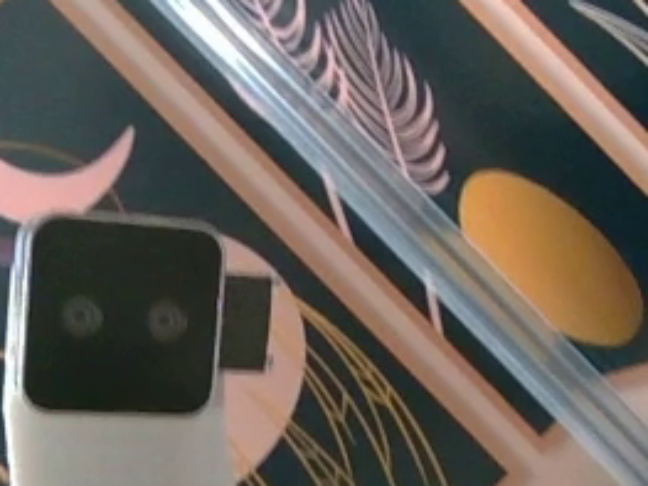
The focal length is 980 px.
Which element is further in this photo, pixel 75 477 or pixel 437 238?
pixel 437 238

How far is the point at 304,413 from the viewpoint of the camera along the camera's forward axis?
82.7 cm

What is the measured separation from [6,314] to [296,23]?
0.34m

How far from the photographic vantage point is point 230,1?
0.88 metres

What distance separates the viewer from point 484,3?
25.79 inches

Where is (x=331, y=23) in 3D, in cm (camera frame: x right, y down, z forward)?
(0.4, -16.9, 79.4)

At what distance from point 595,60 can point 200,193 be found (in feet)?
1.20

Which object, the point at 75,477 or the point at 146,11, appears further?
the point at 146,11

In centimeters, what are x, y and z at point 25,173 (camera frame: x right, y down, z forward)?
(-25.4, -5.9, 82.3)

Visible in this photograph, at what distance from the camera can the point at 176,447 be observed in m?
0.21

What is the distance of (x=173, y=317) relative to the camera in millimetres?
208

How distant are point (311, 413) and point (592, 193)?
0.29m

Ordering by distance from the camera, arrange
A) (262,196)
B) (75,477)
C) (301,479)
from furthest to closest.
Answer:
(262,196)
(301,479)
(75,477)

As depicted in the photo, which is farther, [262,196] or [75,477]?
[262,196]

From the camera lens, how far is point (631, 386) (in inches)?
32.76

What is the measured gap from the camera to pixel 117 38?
877 mm

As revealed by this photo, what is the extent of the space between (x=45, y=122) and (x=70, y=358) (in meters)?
0.68

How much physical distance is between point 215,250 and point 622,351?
0.66m

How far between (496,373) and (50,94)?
461 mm

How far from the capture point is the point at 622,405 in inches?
33.85

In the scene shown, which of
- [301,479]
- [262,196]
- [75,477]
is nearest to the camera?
[75,477]

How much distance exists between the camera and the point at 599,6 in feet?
1.94

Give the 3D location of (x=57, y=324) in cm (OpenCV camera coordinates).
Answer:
(-5.5, 1.7, 19.9)
